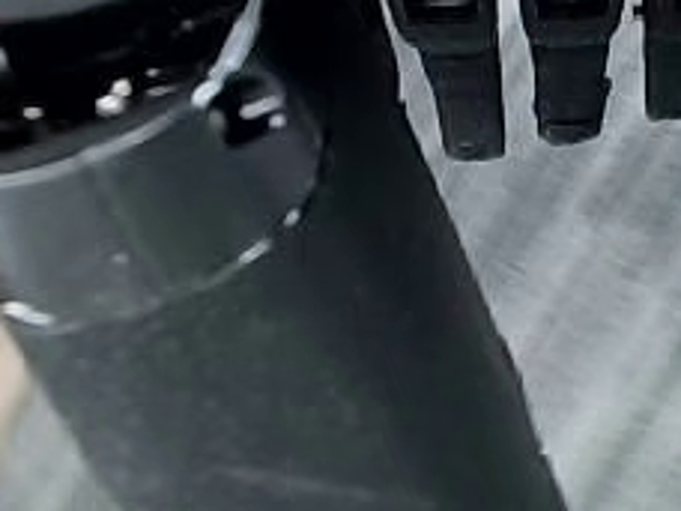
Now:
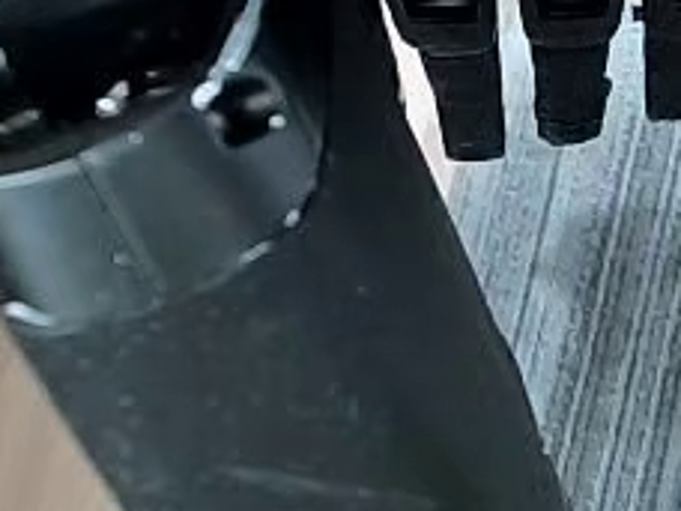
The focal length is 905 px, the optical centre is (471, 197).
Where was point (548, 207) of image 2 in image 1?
hidden
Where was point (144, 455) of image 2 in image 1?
on the gripper
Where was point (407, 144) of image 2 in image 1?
on the gripper
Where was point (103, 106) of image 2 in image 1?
on the gripper
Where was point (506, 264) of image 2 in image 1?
hidden
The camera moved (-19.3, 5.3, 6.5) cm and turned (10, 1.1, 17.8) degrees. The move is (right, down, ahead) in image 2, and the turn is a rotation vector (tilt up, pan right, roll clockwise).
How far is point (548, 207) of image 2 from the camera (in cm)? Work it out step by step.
Match in image 1: hidden, so can't triangulate
Estimated depth ≈ 62.0 cm
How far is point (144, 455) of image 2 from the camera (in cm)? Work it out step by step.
Match in image 1: it moves with the camera, so can't triangulate
Estimated depth ≈ 7.0 cm
